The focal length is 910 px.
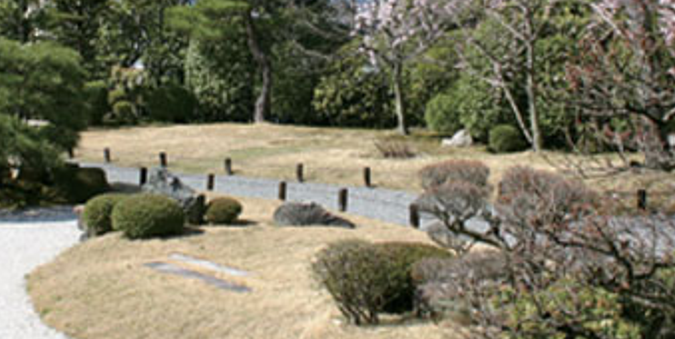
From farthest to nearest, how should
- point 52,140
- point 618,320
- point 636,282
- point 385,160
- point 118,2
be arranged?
point 118,2 > point 385,160 > point 52,140 > point 618,320 > point 636,282

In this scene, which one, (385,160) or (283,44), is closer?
(385,160)

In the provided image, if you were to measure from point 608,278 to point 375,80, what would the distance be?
24.5 meters

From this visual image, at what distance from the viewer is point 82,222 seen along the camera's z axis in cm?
1450

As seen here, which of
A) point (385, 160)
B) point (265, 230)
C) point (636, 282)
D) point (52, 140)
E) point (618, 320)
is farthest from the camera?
point (385, 160)

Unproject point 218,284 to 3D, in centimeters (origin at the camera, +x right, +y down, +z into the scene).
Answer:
(-142, 134, 1079)

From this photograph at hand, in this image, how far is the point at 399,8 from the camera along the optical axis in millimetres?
21740

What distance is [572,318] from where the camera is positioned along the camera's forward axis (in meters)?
6.29

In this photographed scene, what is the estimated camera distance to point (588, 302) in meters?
6.94

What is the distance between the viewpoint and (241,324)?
9.34 m

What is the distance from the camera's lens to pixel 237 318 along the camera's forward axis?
9.50 meters

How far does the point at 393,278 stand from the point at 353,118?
2249 centimetres

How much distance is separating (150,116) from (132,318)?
946 inches

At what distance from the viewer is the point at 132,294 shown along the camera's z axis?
34.6 feet

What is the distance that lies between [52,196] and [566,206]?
13.0 m

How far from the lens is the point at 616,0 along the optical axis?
1291cm

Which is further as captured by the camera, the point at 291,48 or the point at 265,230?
the point at 291,48

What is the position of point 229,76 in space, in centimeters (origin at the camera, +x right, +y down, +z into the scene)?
(-394, -338, 3291)

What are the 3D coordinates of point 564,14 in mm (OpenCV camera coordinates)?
(5320, -3662, 21854)

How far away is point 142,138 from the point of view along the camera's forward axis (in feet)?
92.6

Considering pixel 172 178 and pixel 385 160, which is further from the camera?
pixel 385 160

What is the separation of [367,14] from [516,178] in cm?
1121

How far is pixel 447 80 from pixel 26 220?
47.5 feet
